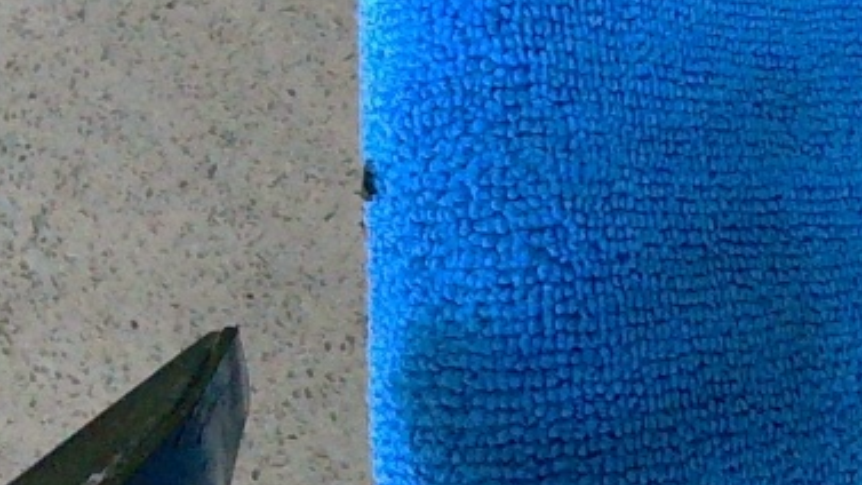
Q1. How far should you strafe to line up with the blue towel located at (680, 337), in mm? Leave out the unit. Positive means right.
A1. 12

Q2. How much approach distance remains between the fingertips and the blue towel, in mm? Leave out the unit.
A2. 13

